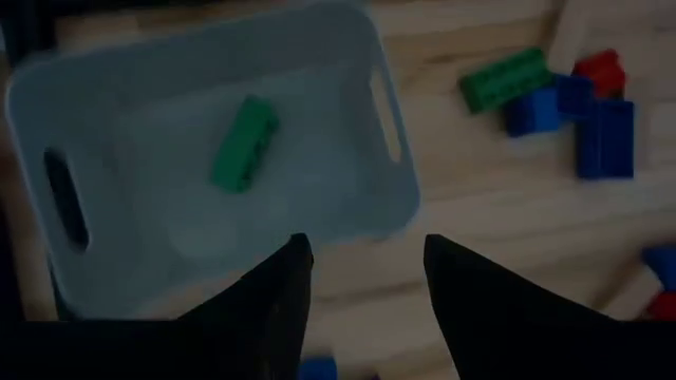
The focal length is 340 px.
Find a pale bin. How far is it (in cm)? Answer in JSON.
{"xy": [396, 201], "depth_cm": 22.1}
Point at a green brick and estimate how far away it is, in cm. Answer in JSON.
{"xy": [243, 143], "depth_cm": 22.7}
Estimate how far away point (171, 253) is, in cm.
25.2
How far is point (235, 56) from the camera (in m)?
0.22
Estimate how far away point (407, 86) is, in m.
0.28
